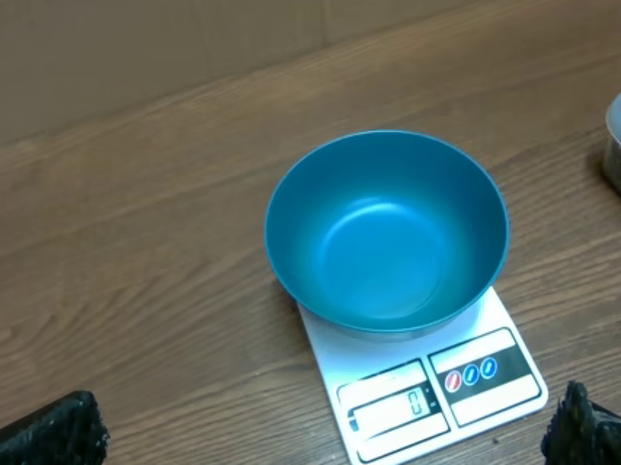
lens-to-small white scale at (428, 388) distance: 13.7 inches
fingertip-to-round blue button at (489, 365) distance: 11.3 inches
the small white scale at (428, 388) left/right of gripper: right
